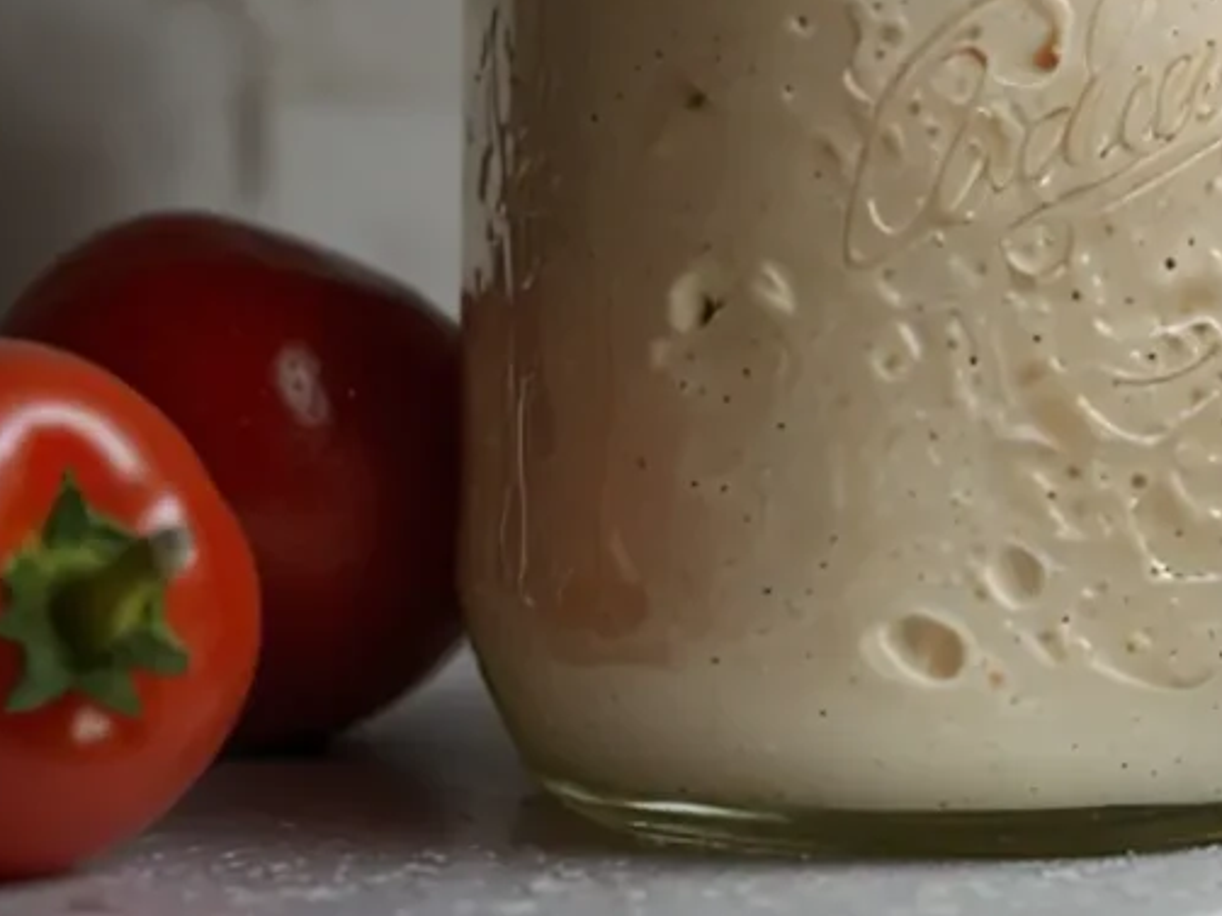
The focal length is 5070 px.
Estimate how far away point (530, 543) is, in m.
0.544
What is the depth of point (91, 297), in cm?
58.4
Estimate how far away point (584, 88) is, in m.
0.537
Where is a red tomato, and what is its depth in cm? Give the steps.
Location: (292, 443)
Edge pixels: (168, 215), (416, 683)
Size in pixels = sqrt((416 - 168)^2 + (683 - 215)^2) = 530 px
Actual size ≈ 6.1 cm
Depth = focal length * actual size / size in pixels = 5070 * 6.1 / 530 = 58.4 cm
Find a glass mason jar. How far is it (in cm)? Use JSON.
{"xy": [936, 105], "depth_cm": 52.2}
